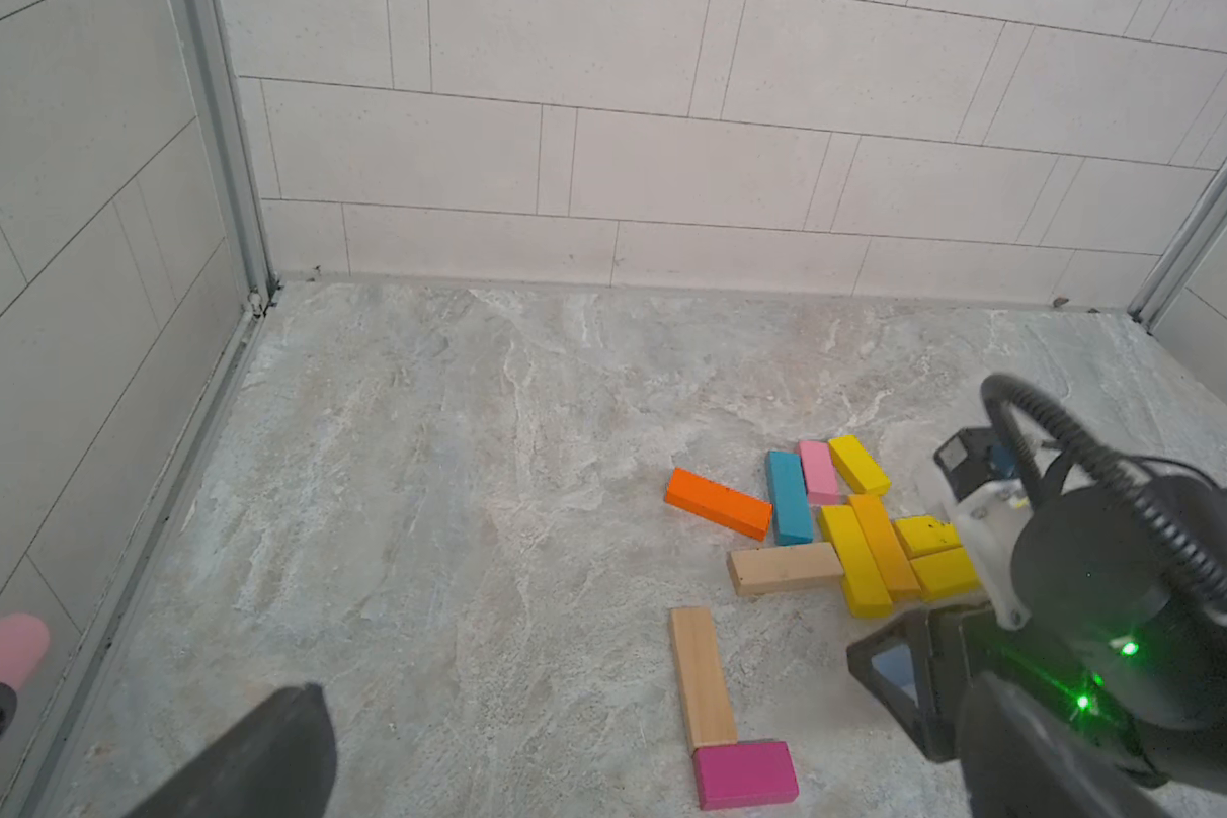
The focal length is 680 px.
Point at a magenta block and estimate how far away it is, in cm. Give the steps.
Location: (748, 776)
Endpoints: (697, 779), (793, 770)
Size in pixels = √((793 − 697)² + (779 − 770)²) = 96 px
Actual size ≈ 6.0 cm
Depth = focal length × actual size ÷ size in pixels = 680 × 6.0 ÷ 96 = 42.5 cm
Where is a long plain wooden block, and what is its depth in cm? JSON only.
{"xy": [768, 569], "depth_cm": 51.3}
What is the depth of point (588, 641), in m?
0.457
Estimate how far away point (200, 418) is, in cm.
57.4
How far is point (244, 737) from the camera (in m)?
0.081
